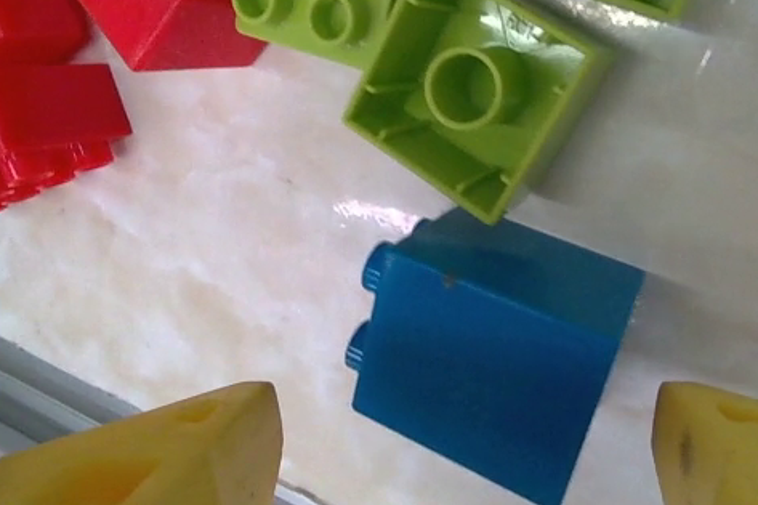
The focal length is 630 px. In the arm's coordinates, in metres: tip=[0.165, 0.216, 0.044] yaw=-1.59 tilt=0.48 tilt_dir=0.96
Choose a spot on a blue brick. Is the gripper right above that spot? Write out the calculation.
Blue brick: at (487, 353)
Spot straight below the gripper: (479, 397)
Offset right in the image ≈ 0.002 m
Offset up in the image ≈ 0.007 m
Image right, in the arm's axes = (cos(yaw), sin(yaw)) = (cos(-1.59), sin(-1.59)) = (-0.019, -1.000)
Image up, in the arm's axes = (-sin(yaw), cos(yaw)) = (1.000, -0.019)
Move = offset right × image right + offset up × image up = 0.002 × (-0.019, -1.000) + 0.007 × (1.000, -0.019) = (0.007, -0.002) m
Target = tip + move = (0.165, 0.216) + (0.007, -0.002) = (0.172, 0.214) m
Length of the move = √(0.007² + (-0.002)²) = 0.007 m
Lined up (within 0.02 m)? 0.007 < 0.02, so yes
